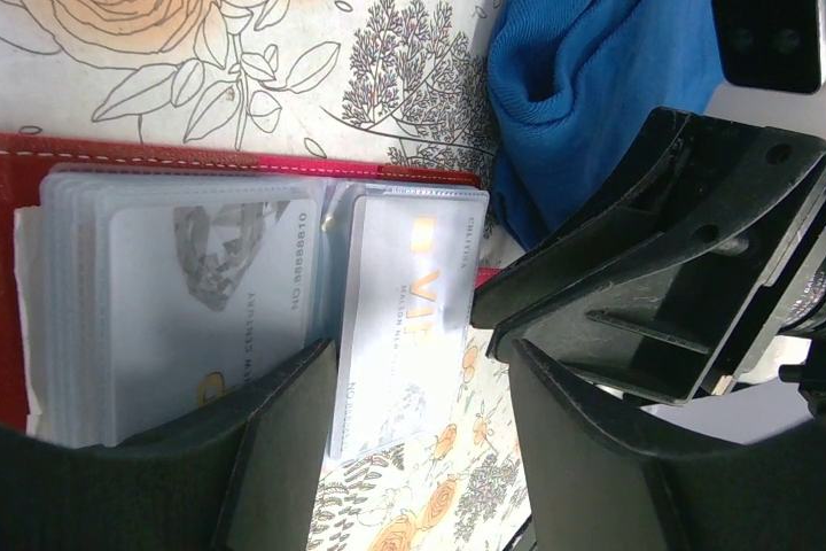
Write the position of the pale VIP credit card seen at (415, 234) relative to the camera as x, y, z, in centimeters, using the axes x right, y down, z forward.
[-0.5, -1.5, 15.7]
